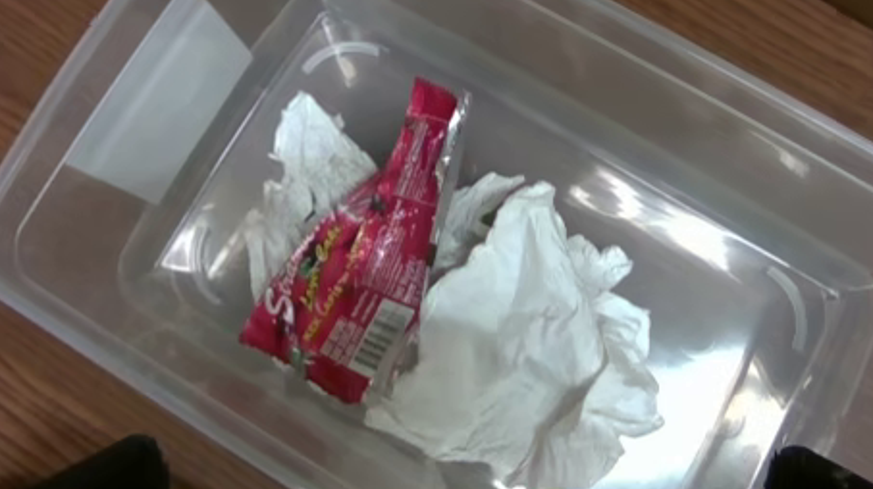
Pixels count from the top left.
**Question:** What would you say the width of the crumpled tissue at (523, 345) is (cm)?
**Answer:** That'd be about 10.2 centimetres.

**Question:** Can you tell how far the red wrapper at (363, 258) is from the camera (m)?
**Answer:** 0.267 metres.

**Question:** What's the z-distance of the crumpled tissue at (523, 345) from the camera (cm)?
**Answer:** That's 26.6 centimetres.

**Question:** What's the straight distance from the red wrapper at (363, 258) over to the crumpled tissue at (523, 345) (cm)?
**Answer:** approx 7.7 centimetres

